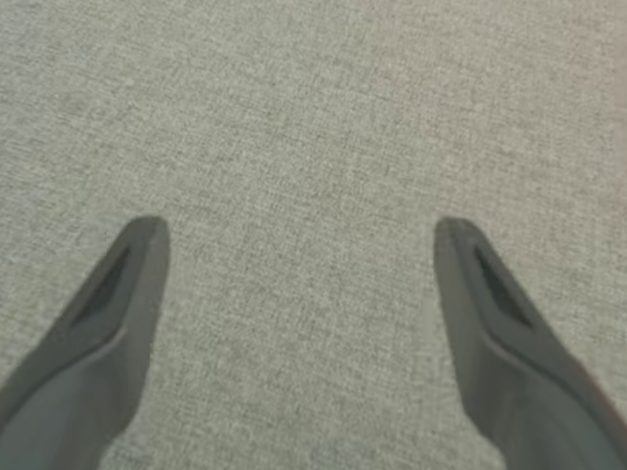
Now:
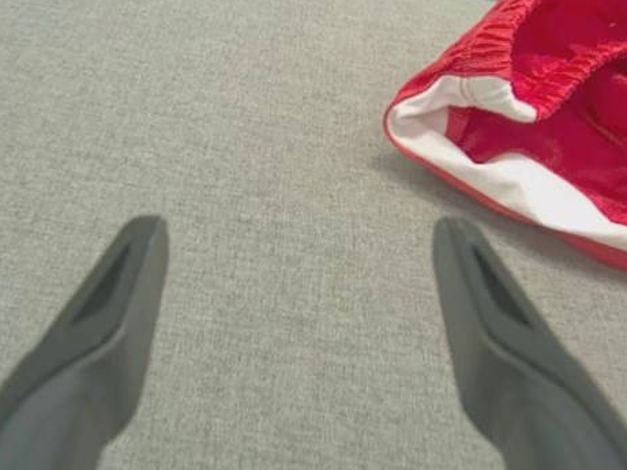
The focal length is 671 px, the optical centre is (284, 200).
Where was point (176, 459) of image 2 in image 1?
[437, 399]
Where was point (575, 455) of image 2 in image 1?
on the gripper
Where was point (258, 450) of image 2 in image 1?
hidden
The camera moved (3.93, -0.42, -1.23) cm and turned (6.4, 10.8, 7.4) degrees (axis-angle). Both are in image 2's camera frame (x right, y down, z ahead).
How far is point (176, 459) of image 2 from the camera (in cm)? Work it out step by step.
Match in image 1: (437, 399)
Lens distortion: small
Corrected for the turn = (437, 399) rotated by (-6.4, -10.8, -7.4) degrees = (341, 463)
Parallax in x = 341 - 176 = 165 px
Pixels from centre = 341 - 284 = 57 px
Depth = (focal length * move right - pixels from centre * move ahead) / parallax = (671 * 3.93 - 57 * (-1.23)) / 165 = (2637.03 - (-70.11)) / 165 = 2707.14 / 165 = 16.4 cm
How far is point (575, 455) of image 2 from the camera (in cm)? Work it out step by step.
Match in image 1: it moves with the camera, so can't triangulate
Depth: about 7.1 cm
